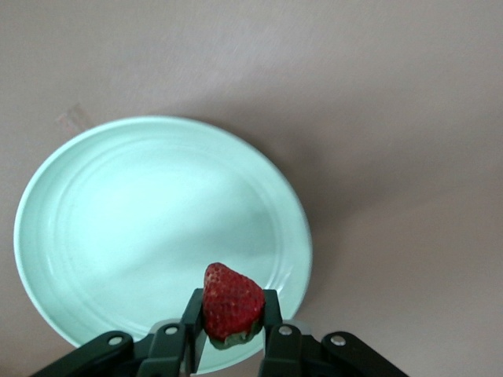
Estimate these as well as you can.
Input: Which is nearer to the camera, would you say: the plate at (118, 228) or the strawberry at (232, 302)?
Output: the strawberry
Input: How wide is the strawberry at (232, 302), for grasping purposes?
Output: 0.028 m
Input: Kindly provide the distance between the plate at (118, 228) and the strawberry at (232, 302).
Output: 0.127 m
